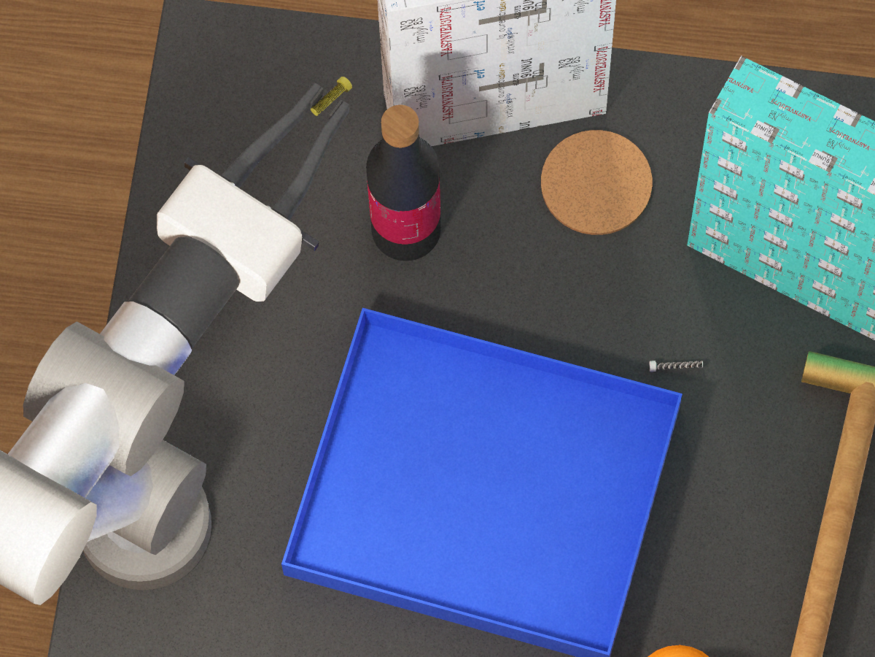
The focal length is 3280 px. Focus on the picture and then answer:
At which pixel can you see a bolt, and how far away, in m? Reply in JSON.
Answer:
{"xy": [332, 95], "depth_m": 2.604}

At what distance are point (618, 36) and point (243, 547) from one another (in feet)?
3.540

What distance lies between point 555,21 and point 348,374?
35.4 cm

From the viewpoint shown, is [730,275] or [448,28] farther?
[730,275]

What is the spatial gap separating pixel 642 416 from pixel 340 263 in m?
0.292

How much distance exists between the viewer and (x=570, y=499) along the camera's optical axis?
274.4cm

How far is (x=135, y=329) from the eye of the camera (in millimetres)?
2489

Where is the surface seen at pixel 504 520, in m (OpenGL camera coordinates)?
(0.056, -0.160, -2.739)

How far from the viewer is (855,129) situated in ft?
8.353

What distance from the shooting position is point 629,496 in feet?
9.004

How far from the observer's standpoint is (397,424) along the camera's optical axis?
276.9 cm

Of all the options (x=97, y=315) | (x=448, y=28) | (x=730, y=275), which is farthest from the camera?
(x=97, y=315)

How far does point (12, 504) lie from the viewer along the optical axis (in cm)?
233.4

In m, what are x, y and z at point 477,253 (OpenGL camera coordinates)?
(0.034, 0.064, -2.823)

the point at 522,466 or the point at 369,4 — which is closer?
the point at 522,466

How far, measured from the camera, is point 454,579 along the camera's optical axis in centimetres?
272.2

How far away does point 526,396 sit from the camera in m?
2.775

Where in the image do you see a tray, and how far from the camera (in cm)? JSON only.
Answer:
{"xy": [483, 485], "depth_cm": 274.9}

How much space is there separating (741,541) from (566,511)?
0.147 m
